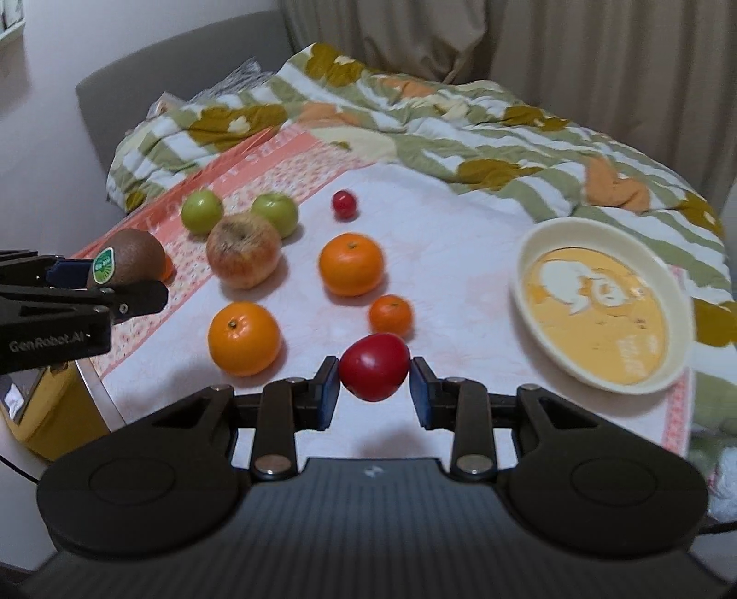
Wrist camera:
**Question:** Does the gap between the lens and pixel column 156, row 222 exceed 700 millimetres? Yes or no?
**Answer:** No.

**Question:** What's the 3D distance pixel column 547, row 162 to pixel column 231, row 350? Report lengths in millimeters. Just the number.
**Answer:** 858

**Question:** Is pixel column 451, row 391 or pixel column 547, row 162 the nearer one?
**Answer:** pixel column 451, row 391

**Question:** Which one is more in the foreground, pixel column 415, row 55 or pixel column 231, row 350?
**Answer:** pixel column 231, row 350

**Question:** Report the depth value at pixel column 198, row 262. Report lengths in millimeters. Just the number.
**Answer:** 351

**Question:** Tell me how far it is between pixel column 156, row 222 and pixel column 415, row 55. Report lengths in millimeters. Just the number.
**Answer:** 1286

